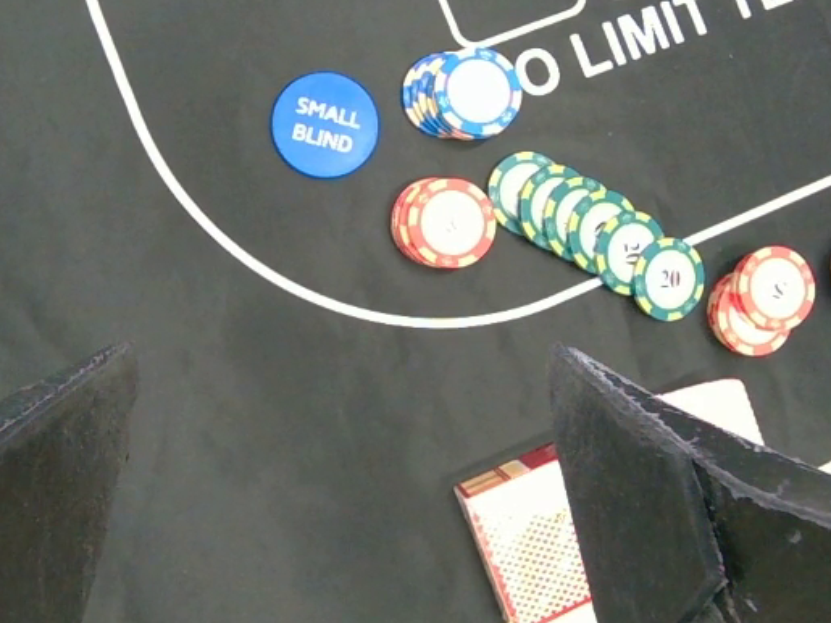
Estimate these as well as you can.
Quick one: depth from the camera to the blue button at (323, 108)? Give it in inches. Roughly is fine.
approximately 12 in
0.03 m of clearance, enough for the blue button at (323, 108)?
no
